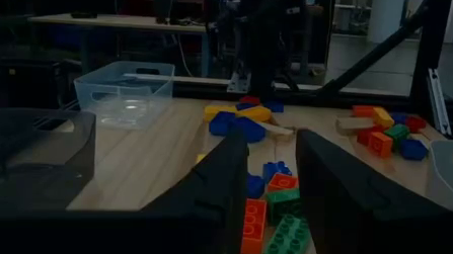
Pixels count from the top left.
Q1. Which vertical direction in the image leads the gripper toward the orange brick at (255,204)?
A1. down

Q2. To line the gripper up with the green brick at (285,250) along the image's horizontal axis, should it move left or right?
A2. right

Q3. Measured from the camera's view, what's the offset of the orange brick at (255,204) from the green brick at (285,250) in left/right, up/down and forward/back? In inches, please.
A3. left: 1.0; up: 0.9; forward: 2.3

